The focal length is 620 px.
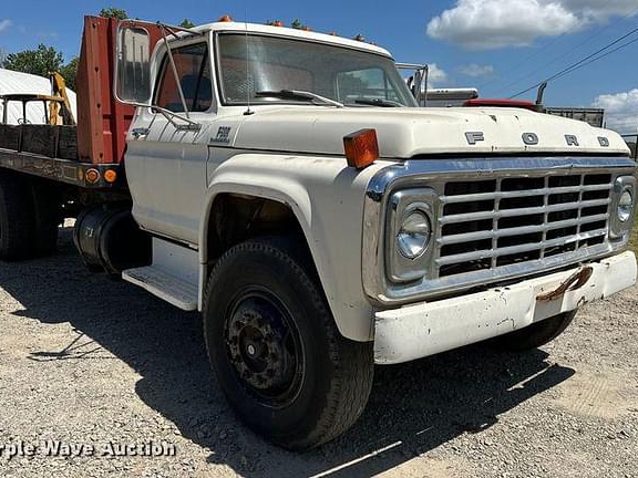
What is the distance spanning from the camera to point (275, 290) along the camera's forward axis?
2.94m

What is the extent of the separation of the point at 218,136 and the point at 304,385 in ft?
5.15

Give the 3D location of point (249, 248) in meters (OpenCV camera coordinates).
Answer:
(-0.35, 0.05, 3.11)

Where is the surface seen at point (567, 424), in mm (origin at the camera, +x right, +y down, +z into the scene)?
(1378, 1028, 3463)

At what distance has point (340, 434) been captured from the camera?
303cm

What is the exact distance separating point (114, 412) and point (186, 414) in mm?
405

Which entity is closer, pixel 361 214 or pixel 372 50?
pixel 361 214

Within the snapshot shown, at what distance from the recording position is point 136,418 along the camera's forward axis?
11.1 ft

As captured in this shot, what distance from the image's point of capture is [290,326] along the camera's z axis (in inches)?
116

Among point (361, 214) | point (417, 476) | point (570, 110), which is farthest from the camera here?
point (570, 110)

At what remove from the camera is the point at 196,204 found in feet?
12.7

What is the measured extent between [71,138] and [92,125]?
2.06ft

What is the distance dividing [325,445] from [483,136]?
170 centimetres

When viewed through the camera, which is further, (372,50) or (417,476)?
(372,50)

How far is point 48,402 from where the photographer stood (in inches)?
140

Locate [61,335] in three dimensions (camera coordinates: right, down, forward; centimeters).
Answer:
(-200, 75, 478)

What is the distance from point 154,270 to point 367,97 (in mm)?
1970

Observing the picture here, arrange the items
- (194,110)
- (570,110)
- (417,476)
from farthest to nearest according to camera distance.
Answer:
(570,110) → (194,110) → (417,476)

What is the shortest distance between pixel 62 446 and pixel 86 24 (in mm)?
3313

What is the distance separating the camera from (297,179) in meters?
2.82

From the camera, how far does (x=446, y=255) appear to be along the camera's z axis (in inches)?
110

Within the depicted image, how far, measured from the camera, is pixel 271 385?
10.2 feet

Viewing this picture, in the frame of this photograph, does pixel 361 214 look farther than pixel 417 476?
No
